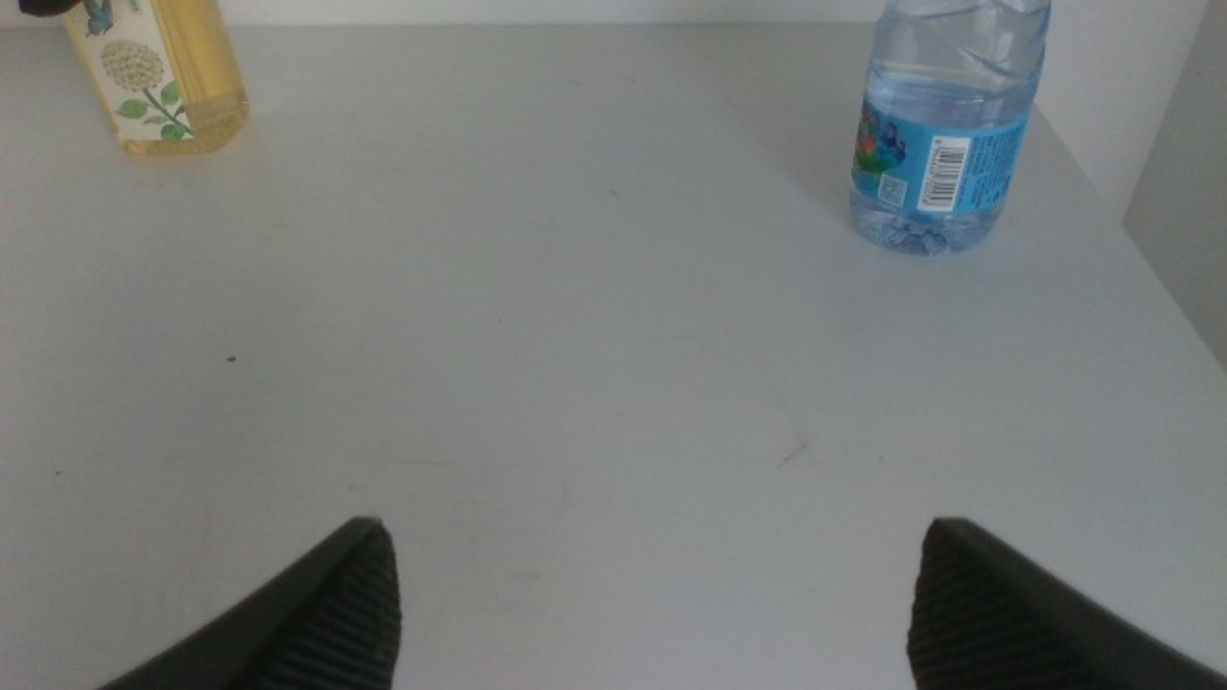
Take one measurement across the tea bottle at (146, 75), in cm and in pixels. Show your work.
Real size ≈ 6.6 cm
Edge pixels: (97, 91), (230, 49)
Size in pixels = √((230 − 97)² + (91 − 49)²) = 139 px
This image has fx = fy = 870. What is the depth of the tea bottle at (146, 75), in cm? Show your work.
Depth = focal length × real size / size in pixels = 870 × 6.6 / 139 = 41.3 cm
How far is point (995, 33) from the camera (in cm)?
31.1
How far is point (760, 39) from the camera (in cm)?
56.7
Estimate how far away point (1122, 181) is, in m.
0.644
